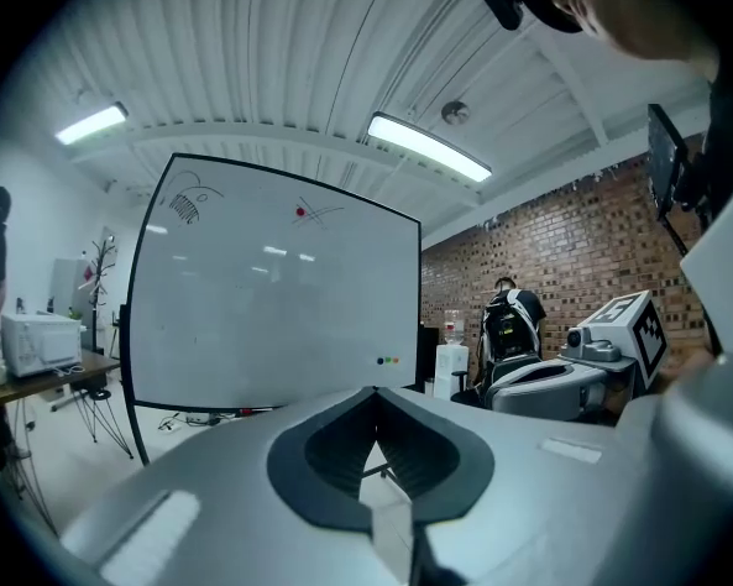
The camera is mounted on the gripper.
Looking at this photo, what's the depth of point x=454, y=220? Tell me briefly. Estimated at 270.1 cm.
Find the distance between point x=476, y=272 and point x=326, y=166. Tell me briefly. My estimate is 233.6 cm.
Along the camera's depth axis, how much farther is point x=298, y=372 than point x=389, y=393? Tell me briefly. Point x=298, y=372 is 52.7 cm farther back.
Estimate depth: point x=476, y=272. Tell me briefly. It's roughly 224.3 cm from the lens.
